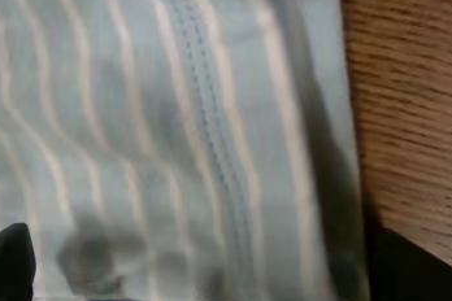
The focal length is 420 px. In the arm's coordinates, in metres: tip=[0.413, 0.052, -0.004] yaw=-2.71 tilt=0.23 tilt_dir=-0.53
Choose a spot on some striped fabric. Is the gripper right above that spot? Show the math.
Striped fabric: pixel (72, 78)
Where the gripper would land: (210, 232)
Offset right in the picture ~ -0.033 m
Offset up in the picture ~ 0.036 m
Picture right, in the arm's axes = (cos(yaw), sin(yaw)) = (cos(-2.71), sin(-2.71)) = (-0.908, -0.418)
Picture up, in the arm's axes = (-sin(yaw), cos(yaw)) = (0.418, -0.908)
Move = offset right * picture right + offset up * picture up = -0.033 * (-0.908, -0.418) + 0.036 * (0.418, -0.908) = (0.045, -0.019) m
Target = tip + move = (0.413, 0.052) + (0.045, -0.019) = (0.458, 0.033) m
Length of the move = sqrt(0.045**2 + (-0.019)**2) = 0.049 m
Lined up (within 0.02 m)? 0.049 >= 0.02, so no
